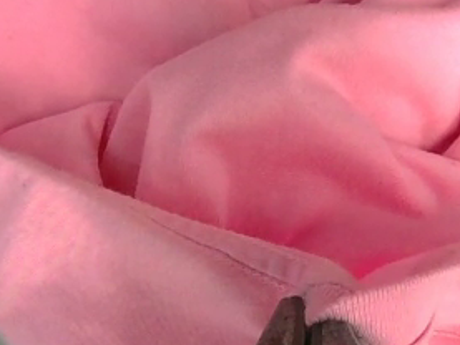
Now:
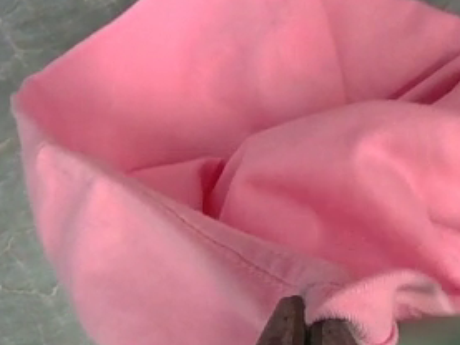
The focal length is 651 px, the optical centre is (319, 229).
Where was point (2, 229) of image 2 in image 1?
out of view
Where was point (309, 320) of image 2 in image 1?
on the gripper
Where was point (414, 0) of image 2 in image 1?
out of view
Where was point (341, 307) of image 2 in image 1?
moved
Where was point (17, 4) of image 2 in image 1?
out of view
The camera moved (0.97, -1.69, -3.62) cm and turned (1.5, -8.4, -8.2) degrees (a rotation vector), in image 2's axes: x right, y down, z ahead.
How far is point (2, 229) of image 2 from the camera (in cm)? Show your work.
Same point in image 1: out of view, so can't triangulate
Depth ≈ 28.1 cm
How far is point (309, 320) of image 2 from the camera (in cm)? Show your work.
Same point in image 1: it moves with the camera, so can't triangulate
Depth ≈ 13.0 cm
